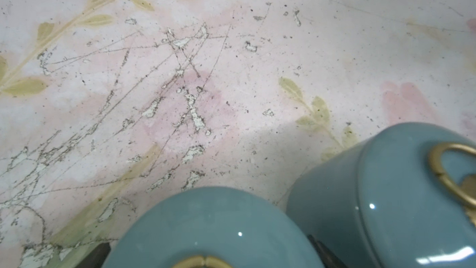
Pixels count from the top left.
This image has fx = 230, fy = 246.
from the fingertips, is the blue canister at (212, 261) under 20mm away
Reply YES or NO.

NO

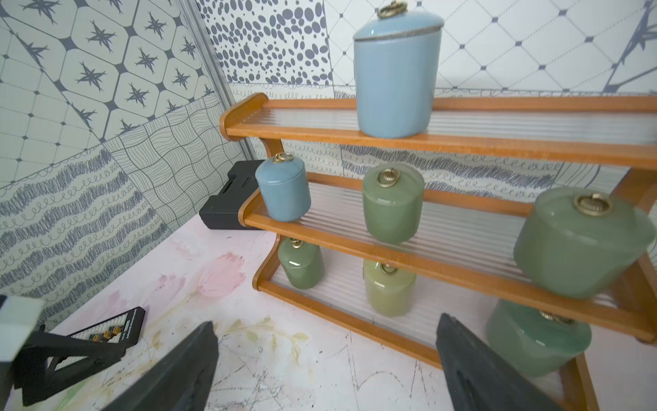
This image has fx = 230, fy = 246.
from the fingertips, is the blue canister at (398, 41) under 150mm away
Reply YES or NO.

NO

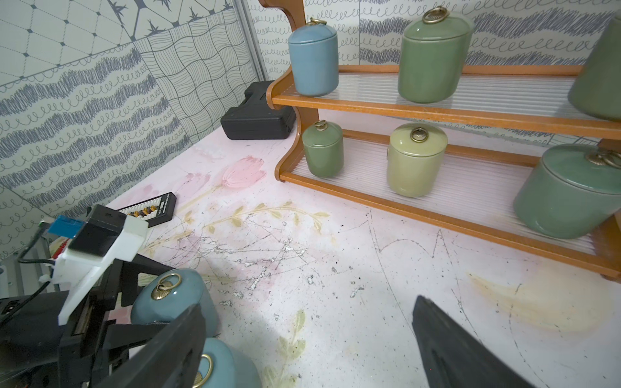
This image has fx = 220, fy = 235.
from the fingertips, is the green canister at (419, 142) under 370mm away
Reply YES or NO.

YES

